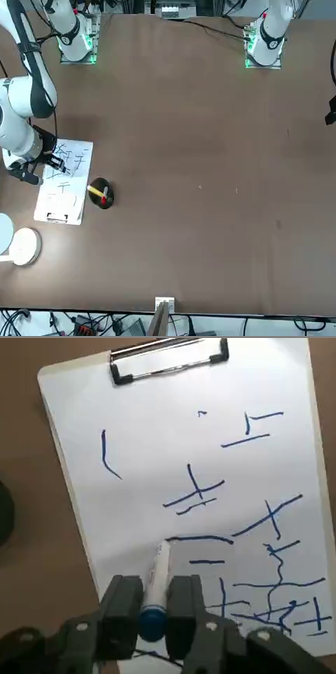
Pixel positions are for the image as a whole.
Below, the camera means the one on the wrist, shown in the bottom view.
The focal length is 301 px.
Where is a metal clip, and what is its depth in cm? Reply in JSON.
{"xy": [168, 354], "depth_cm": 24.1}
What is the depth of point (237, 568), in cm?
27.3
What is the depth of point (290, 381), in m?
0.242
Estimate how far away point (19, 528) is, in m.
0.278
